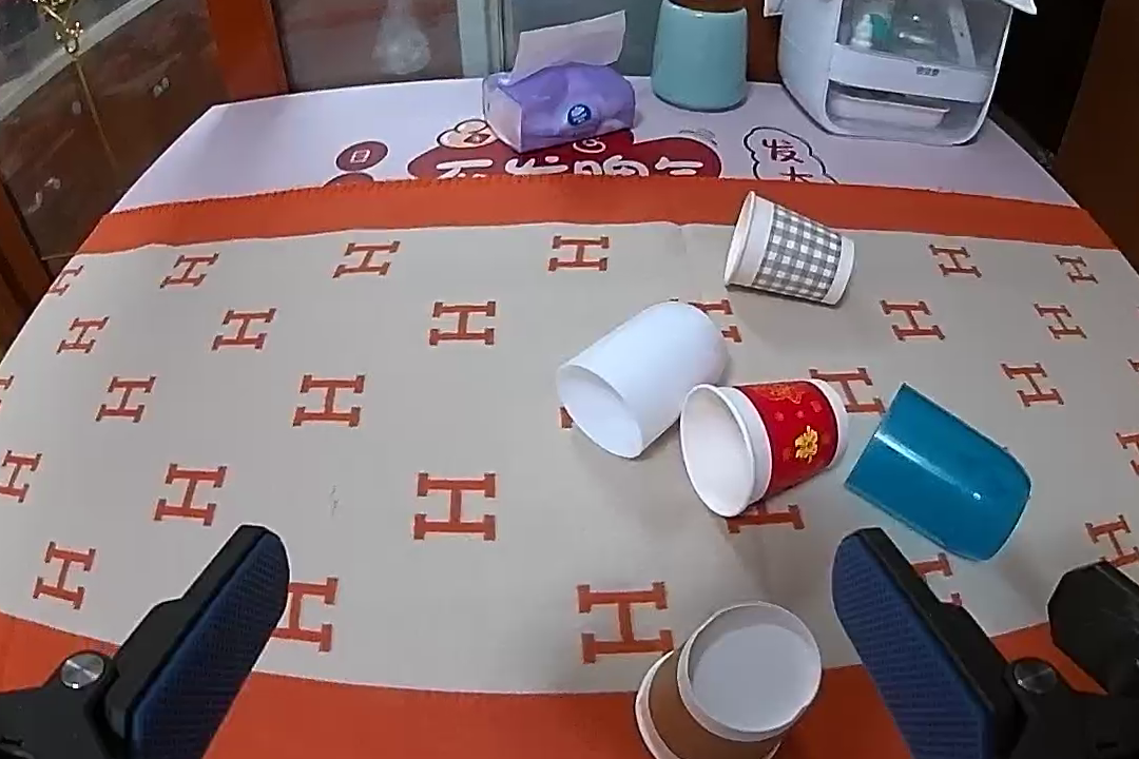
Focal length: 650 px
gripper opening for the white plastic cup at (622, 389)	5.9 centimeters
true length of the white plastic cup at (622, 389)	10.0 centimeters
